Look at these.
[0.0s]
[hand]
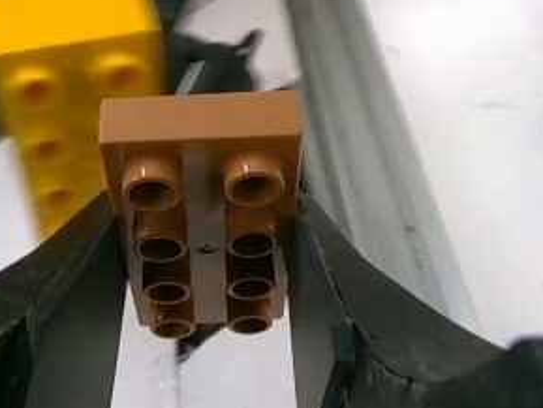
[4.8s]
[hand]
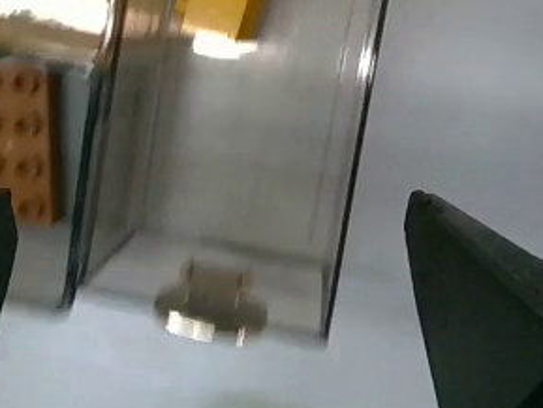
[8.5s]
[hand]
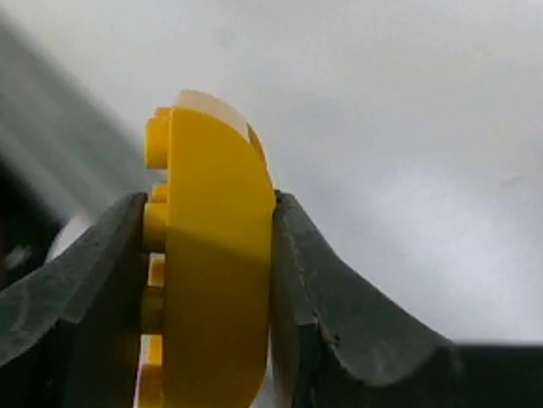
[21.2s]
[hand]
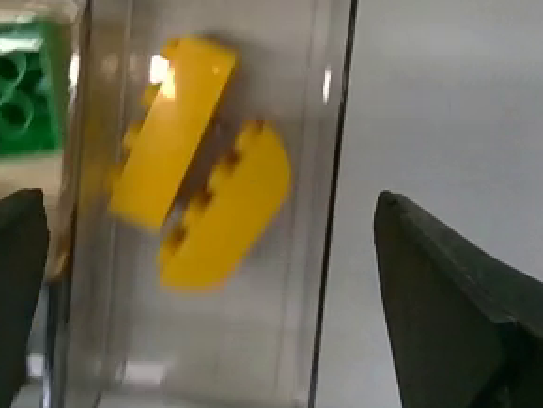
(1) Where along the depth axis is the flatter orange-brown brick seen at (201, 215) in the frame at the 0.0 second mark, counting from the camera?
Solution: 12.6 cm.
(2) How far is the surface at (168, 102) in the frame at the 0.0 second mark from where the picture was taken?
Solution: 11.4 cm.
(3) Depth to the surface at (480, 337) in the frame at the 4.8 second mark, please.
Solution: 10.9 cm.
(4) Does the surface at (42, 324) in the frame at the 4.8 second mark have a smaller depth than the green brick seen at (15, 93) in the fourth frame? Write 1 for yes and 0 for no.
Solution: 0
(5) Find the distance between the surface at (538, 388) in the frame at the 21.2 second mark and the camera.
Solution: 7.2 cm.
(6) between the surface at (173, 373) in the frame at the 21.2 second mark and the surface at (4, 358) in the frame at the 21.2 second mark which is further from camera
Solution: The surface at (173, 373) in the frame at the 21.2 second mark.
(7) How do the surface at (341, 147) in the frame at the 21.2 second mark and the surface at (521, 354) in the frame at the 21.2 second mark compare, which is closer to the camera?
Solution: The surface at (521, 354) in the frame at the 21.2 second mark.
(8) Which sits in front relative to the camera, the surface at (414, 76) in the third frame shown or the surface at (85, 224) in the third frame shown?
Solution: The surface at (414, 76) in the third frame shown.
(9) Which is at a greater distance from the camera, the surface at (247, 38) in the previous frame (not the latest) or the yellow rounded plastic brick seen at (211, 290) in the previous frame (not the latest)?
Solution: The surface at (247, 38) in the previous frame (not the latest).
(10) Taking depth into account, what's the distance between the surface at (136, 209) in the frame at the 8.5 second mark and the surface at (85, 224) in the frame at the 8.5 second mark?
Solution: 33.9 cm.
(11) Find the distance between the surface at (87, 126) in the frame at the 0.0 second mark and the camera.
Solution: 14.6 cm.
